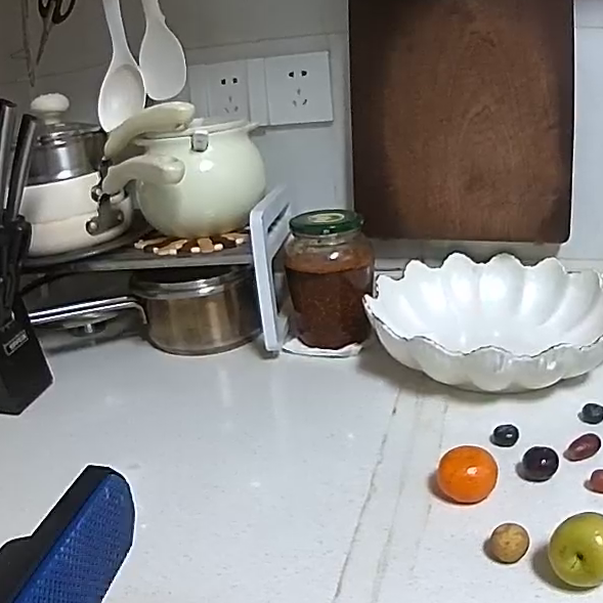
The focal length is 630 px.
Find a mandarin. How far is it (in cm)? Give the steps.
Pixel: (467, 474)
Opposite edges: (434, 475), (498, 475)
Apparent size = 498 - 434 = 64 px
True size ≈ 4.7 cm
Distance from the camera = focal length · true size / apparent size = 630 · 4.7 / 64 = 46.3 cm
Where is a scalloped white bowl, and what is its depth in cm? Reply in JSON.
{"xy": [500, 313], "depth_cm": 75.7}
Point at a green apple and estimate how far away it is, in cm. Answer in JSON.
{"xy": [587, 551], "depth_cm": 34.4}
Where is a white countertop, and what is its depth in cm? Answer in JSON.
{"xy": [196, 498], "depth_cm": 46.1}
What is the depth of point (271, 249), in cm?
67.7
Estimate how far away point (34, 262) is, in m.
0.66
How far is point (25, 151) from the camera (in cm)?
54.0
